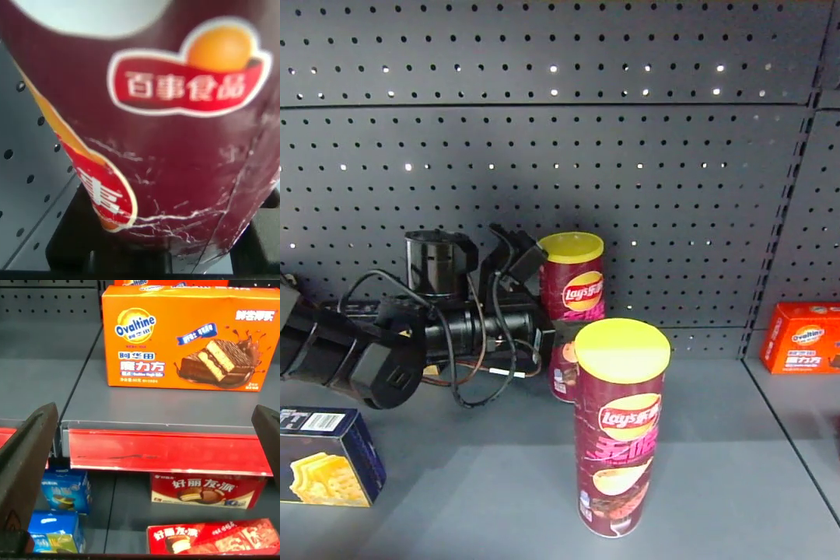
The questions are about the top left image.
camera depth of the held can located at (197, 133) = 0.038 metres
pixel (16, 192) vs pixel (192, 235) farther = pixel (16, 192)
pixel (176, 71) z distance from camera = 0.032 metres
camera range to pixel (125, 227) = 0.062 metres
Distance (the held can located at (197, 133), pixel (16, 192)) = 0.134 metres
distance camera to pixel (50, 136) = 0.152 metres
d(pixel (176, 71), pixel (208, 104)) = 0.007 metres
